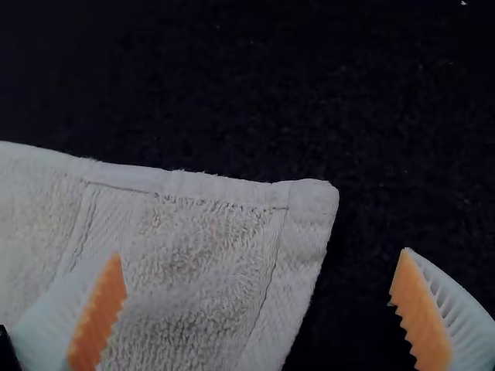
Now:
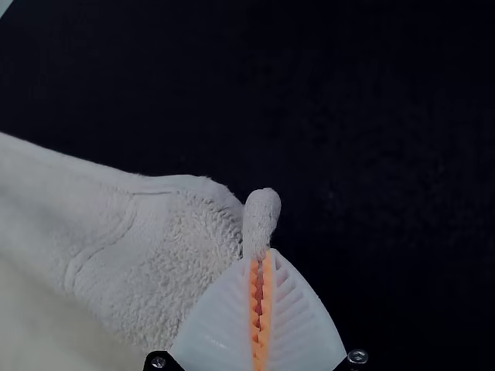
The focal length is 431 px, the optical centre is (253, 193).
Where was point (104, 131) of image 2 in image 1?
out of view
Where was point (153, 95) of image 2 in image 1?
out of view
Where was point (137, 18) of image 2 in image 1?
out of view
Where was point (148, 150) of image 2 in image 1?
out of view
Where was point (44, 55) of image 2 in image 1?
out of view
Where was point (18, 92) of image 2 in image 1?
out of view
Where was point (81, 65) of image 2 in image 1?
out of view
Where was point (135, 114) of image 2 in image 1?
out of view
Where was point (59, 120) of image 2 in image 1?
out of view
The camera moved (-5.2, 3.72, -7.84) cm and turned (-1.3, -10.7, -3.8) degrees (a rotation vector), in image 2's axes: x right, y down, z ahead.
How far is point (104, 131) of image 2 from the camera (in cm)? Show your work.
Same point in image 1: out of view, so can't triangulate
Depth by eye ≈ 29.3 cm
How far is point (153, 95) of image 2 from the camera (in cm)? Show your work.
Same point in image 1: out of view, so can't triangulate
Depth by eye ≈ 28.6 cm
